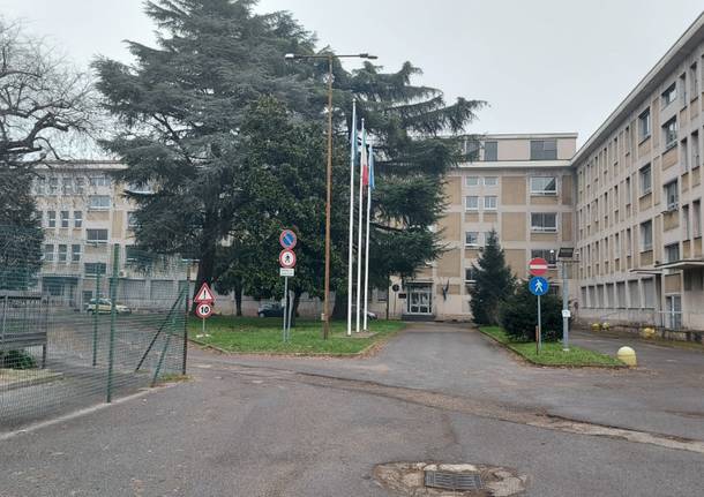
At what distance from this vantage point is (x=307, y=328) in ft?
102

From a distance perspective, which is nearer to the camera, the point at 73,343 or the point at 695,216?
the point at 73,343

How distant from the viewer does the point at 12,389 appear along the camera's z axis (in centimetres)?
943

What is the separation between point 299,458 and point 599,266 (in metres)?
49.8

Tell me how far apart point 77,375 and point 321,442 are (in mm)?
4992

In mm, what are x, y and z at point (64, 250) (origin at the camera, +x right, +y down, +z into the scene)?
(-4619, 37, 10734)

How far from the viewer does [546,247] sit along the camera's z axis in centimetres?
6425

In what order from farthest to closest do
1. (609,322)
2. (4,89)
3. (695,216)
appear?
(609,322), (695,216), (4,89)

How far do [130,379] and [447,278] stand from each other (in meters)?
55.9

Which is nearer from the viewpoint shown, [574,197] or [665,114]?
[665,114]

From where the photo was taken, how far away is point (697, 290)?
32.3m

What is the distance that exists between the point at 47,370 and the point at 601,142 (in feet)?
162

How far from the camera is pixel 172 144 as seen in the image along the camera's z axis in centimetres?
3597

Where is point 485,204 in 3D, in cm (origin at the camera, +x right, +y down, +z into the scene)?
(1314, -432, 6594)

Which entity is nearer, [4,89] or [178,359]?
[178,359]

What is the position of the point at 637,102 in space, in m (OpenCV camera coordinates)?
(17.80, -9.13, 41.69)

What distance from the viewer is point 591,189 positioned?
2213 inches

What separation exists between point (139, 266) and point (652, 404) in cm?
875

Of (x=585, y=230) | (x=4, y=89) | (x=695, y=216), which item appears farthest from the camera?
(x=585, y=230)

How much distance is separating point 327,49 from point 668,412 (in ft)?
110

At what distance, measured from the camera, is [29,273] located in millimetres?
8648

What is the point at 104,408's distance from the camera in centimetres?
970

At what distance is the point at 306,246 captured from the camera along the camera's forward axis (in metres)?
29.8
